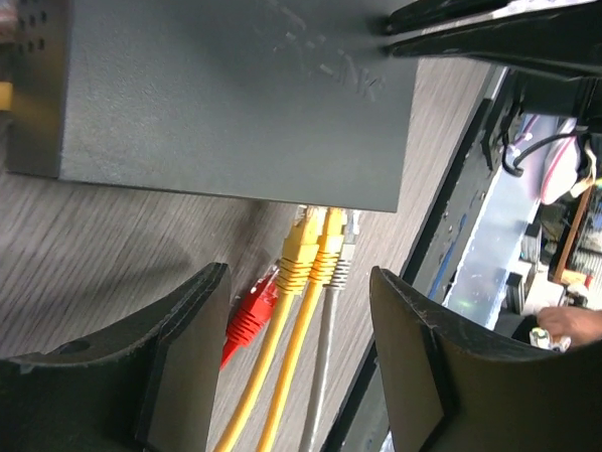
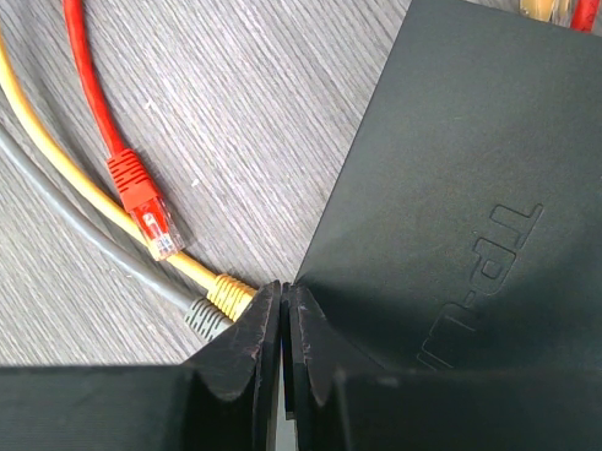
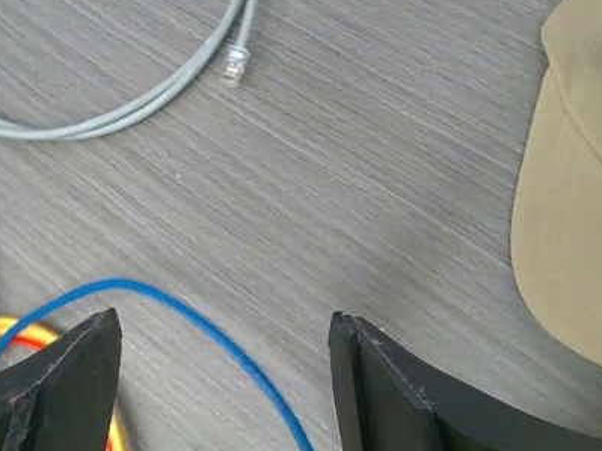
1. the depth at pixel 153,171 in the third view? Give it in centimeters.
37.2
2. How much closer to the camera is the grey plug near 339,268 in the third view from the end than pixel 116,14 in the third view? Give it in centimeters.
21.6
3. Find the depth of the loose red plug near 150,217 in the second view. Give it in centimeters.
17.9
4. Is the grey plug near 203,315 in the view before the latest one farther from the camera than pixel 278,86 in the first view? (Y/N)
Y
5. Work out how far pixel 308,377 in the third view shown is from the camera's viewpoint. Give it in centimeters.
33.9
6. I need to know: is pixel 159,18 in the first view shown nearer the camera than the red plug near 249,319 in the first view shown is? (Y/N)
Y
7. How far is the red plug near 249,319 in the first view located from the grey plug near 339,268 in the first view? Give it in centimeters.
4.6
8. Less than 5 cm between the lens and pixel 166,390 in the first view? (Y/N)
N
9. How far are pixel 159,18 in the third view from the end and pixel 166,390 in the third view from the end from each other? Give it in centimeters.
7.8
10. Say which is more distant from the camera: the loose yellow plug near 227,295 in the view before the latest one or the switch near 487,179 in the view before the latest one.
loose yellow plug
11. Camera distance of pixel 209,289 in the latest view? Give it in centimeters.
35.6
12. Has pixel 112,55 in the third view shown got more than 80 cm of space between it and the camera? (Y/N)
N
